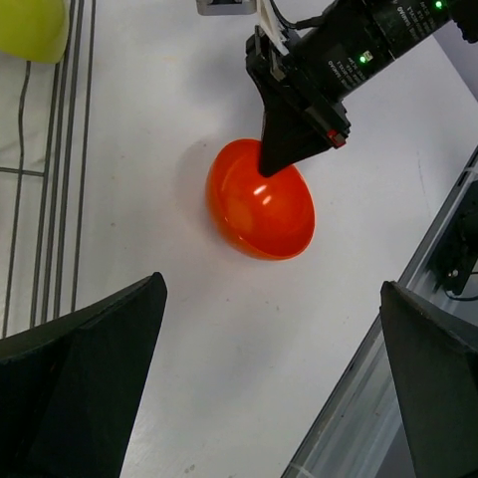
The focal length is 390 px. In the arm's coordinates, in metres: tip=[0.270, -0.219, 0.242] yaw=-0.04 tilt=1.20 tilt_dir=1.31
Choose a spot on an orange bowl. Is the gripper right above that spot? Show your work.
Orange bowl: pixel (263, 214)
Where the gripper would land: (151, 319)
Gap right in the picture ≈ 0.091 m
Gap up in the picture ≈ 0.105 m
Picture right, in the arm's axes = (cos(yaw), sin(yaw)) = (cos(-0.04), sin(-0.04)) = (0.999, -0.040)
Picture up, in the arm's axes = (-sin(yaw), cos(yaw)) = (0.040, 0.999)
Move = gap right × picture right + gap up × picture up = 0.091 × (0.999, -0.040) + 0.105 × (0.040, 0.999) = (0.095, 0.101) m
New position = tip + move = (0.270, -0.219) + (0.095, 0.101) = (0.365, -0.118) m
Length of the move = √(0.095² + 0.101²) = 0.139 m
Lined up (within 0.02 m)? 0.139 ≥ 0.02, so no
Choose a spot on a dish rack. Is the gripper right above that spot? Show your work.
Dish rack: pixel (28, 107)
Where the gripper would land: (151, 319)
Gap right in the picture ≈ -0.119 m
Gap up in the picture ≈ 0.168 m
Picture right, in the arm's axes = (cos(yaw), sin(yaw)) = (cos(-0.04), sin(-0.04)) = (0.999, -0.040)
Picture up, in the arm's axes = (-sin(yaw), cos(yaw)) = (0.040, 0.999)
Move = gap right × picture right + gap up × picture up = -0.119 × (0.999, -0.040) + 0.168 × (0.040, 0.999) = (-0.112, 0.173) m
New position = tip + move = (0.270, -0.219) + (-0.112, 0.173) = (0.158, -0.046) m
Length of the move = √((-0.112)² + 0.173²) = 0.206 m
Lined up (within 0.02 m)? 0.206 ≥ 0.02, so no
